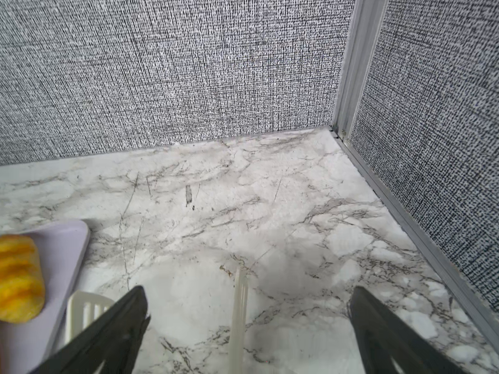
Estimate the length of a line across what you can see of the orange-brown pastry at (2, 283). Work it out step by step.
True span ≈ 9.0 cm
Opposite edges: (2, 236), (2, 320)
Span in pixels = 320 − 236 = 84 px
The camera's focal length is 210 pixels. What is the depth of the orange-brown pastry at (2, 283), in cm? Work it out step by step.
Distance from the camera = focal length × true span / span in pixels = 210 × 9.0 / 84 = 22.5 cm
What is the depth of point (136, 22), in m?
0.36
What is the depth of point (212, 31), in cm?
37.5
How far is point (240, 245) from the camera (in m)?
0.27
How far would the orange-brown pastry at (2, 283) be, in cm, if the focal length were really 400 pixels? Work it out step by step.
Distance from the camera = focal length × true span / span in pixels = 400 × 9.0 / 84 = 42.9 cm
